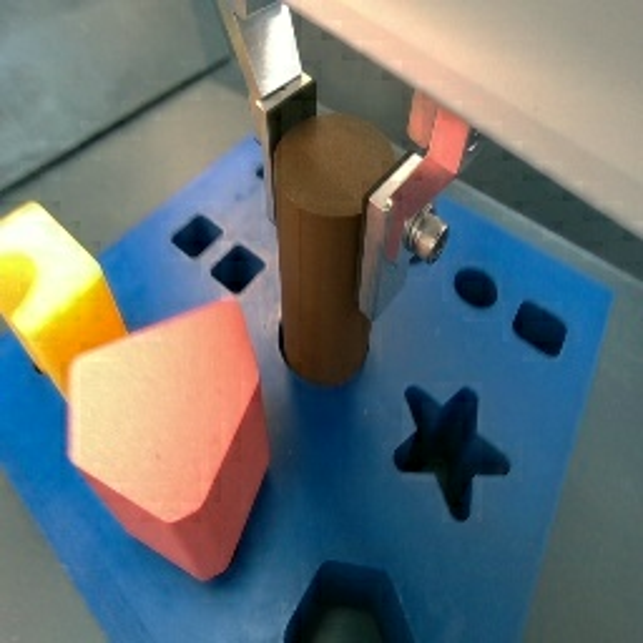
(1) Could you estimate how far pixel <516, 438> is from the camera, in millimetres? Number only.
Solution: 161
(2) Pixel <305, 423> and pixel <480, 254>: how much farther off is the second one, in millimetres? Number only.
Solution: 50
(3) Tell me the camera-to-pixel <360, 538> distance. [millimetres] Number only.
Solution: 141
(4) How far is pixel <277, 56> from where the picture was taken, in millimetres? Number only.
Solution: 130
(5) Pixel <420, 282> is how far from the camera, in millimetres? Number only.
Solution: 203
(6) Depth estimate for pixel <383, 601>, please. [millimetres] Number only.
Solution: 148
